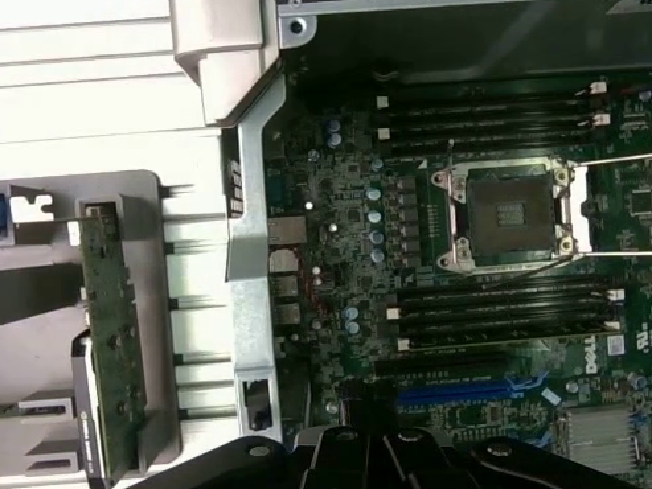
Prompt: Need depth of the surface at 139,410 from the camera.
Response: Approx. 342 mm.

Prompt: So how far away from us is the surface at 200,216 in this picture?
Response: Approx. 368 mm.

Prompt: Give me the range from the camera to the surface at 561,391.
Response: Approx. 351 mm.

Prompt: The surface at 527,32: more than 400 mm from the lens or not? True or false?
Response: False.

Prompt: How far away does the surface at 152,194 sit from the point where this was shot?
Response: Approx. 363 mm.

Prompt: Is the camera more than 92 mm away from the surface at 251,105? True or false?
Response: True.

